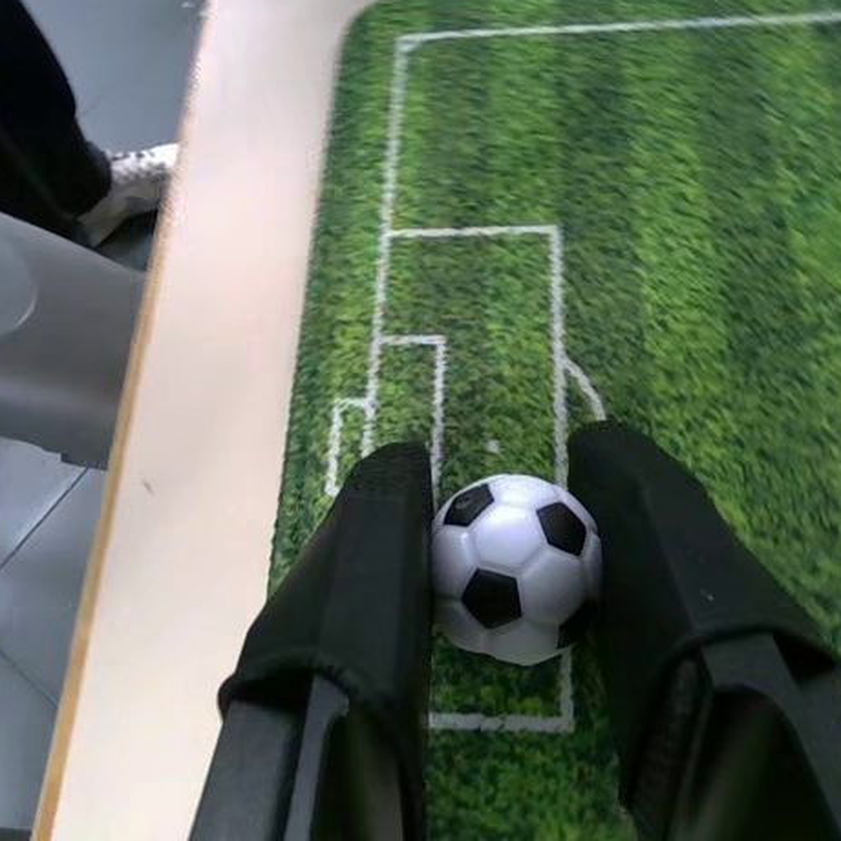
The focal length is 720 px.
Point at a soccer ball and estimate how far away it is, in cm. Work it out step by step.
Pixel: (516, 565)
Edges: (516, 474), (516, 664)
Size in pixels = 664 − 474 = 190 px
Physical size ≈ 2.1 cm
Distance = focal length × physical size / size in pixels = 720 × 2.1 / 190 = 8.0 cm
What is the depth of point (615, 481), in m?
0.08
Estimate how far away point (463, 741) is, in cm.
9.1
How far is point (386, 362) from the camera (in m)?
0.11
